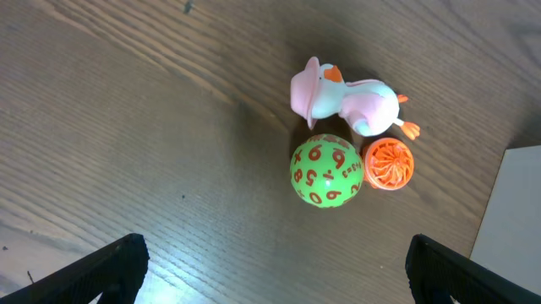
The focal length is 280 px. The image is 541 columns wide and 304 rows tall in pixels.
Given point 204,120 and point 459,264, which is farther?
point 204,120

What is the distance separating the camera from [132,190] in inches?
10.22

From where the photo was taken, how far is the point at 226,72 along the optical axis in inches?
11.22

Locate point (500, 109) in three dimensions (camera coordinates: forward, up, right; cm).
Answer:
(32.5, 5.1, 27.4)

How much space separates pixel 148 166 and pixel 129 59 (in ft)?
0.361

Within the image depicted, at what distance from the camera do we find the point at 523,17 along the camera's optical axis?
13.59 inches

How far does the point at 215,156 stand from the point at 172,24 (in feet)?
0.475

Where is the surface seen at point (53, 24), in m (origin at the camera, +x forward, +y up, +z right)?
(0.267, 0.126, -0.215)

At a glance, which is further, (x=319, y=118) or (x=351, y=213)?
(x=351, y=213)

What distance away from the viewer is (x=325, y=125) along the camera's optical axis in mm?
293

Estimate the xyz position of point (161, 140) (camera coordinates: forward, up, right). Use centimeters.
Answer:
(26.8, 1.1, -10.9)

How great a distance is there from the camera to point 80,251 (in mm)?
248

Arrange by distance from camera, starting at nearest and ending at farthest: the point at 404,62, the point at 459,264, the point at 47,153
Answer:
the point at 459,264
the point at 47,153
the point at 404,62

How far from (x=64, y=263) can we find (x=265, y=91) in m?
0.247

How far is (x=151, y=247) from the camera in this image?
0.256 m

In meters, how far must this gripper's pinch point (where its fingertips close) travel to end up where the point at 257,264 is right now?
0.189

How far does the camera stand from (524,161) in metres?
0.299

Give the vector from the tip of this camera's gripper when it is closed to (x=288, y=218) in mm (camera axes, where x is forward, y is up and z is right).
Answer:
(181, -33, 17)

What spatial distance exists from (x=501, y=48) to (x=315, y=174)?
310 millimetres

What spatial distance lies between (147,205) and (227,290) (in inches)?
4.40

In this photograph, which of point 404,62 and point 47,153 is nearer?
point 47,153

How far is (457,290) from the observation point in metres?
0.071

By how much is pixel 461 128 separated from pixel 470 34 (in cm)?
12.1

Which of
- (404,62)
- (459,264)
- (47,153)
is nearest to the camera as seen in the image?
(459,264)

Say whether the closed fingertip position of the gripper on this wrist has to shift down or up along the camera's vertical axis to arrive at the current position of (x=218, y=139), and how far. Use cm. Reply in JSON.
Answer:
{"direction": "up", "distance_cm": 4.6}

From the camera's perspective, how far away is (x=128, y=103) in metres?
0.268

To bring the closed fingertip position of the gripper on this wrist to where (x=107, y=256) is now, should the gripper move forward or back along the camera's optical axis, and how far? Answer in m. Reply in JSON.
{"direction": "back", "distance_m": 0.020}
